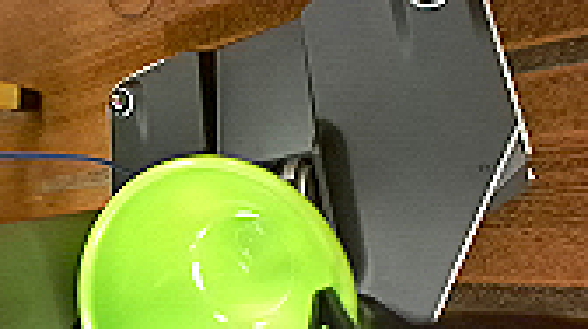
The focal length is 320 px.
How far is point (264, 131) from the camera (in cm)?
50.9
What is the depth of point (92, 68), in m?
0.994
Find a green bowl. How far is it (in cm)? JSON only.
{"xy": [211, 250], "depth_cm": 16.1}
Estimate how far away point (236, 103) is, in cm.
54.5
